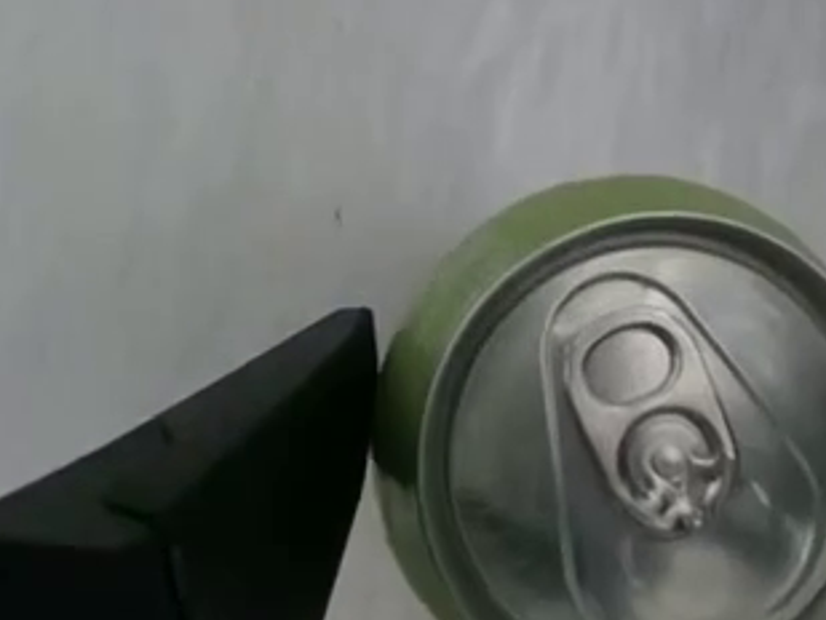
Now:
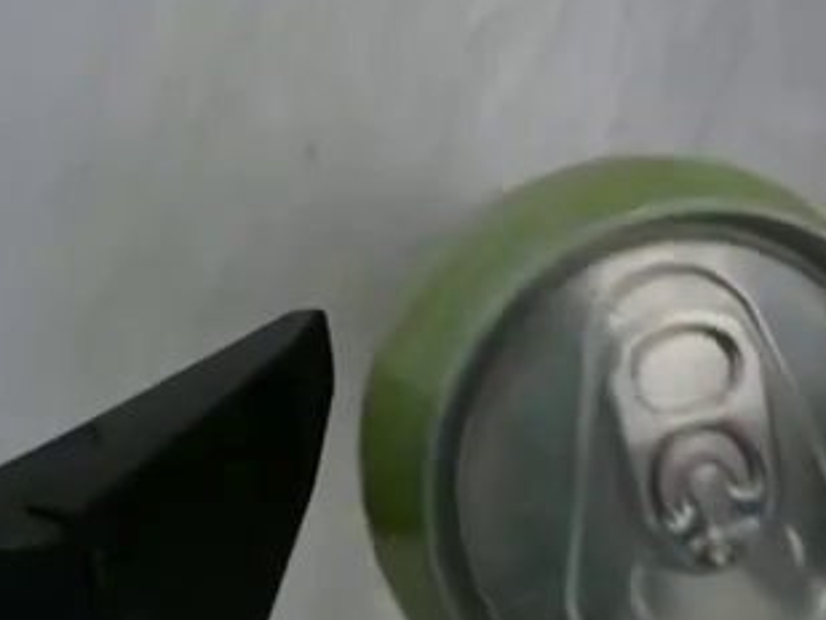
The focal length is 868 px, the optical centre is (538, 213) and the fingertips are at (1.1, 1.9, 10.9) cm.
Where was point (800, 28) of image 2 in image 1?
[790, 29]
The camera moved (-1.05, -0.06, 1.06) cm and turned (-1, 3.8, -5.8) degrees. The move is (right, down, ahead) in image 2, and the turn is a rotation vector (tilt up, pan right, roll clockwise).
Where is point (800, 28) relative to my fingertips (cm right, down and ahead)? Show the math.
Match in image 1: (790, 29)
Lens distortion: small
With the camera's turn undone = (790, 29) rotated by (1, -3.8, 5.8) degrees = (747, 40)
Shift in x = 747 - 800 = -53 px
Pixels from centre = 747 - 538 = 209 px
Depth = (focal length × move right - pixels from centre × move ahead) / shift = (868 × (-1.05) - 209 × 1.06) / (-53) = (-911.4 - 221.54) / (-53) = -1132.94 / (-53) = 21.4 cm
Right of the camera = (x - centre x) × depth / focal length = (800 - 538) × 21.4 / 868 = 6.5 cm
Down from the camera = (y - centre y) × depth / focal length = (28 - 213) × 21.4 / 868 = -4.6 cm
From the fingertips = (right, down, depth) - fingertips = (6.5, -4.6, 21.4) - (1.1, 1.9, 10.9) = (5.4, -6.5, 10.5) cm
Between the fingers? no
